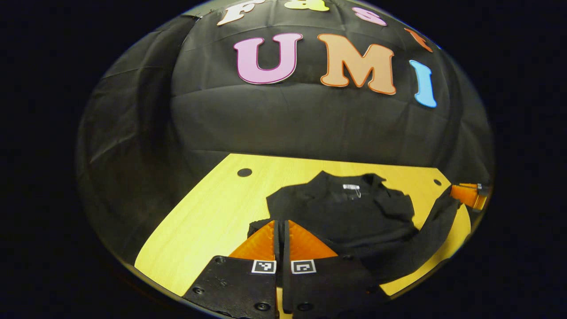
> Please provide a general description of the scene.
A black garment with a collar lies on a yellow wooden surface, in front of a dark fabric backdrop decorated with colourful letters. A gripper with orange and black fingers bearing square black-and-white markers is visible at the bottom, and another orange object appears at the right edge of the surface.
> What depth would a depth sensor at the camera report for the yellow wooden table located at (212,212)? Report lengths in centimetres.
31.3 centimeters
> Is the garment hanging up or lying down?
The garment is lying down on the flat surface.
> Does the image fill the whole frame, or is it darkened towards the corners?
The corners of the frame are black, as the view is confined to a rounded, fisheye-like area.
